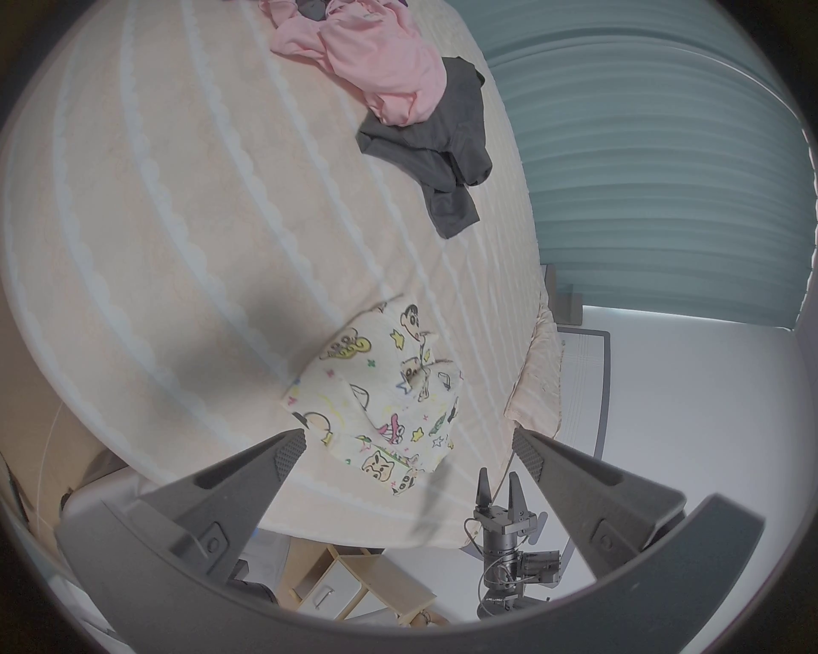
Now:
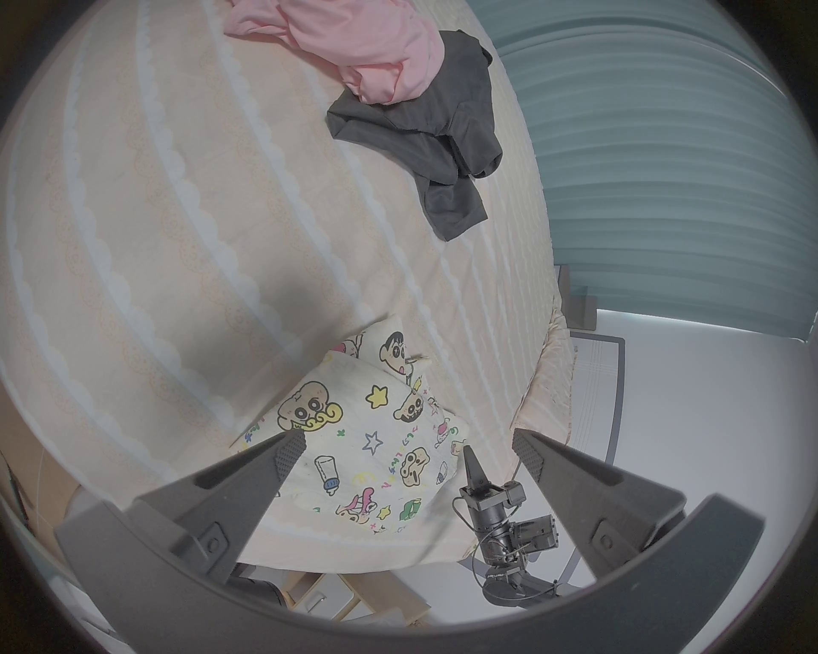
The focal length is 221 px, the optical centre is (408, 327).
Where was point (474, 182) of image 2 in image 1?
[468, 189]
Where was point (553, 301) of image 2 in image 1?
[540, 297]
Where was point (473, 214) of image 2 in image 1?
[468, 217]
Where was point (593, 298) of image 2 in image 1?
[578, 295]
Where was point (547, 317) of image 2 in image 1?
[535, 311]
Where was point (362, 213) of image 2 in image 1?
[385, 214]
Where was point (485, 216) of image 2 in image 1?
[477, 218]
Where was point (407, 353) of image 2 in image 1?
[420, 325]
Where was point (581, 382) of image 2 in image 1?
[569, 373]
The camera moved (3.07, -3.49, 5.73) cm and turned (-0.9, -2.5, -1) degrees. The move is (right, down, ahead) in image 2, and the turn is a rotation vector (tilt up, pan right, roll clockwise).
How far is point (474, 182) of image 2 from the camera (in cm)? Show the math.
Same point in image 1: (468, 189)
Lens distortion: too large to triangulate
Estimated depth ≈ 36.0 cm
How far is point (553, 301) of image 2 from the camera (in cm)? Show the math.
Same point in image 1: (540, 297)
Lens distortion: too large to triangulate
Estimated depth ≈ 100.9 cm
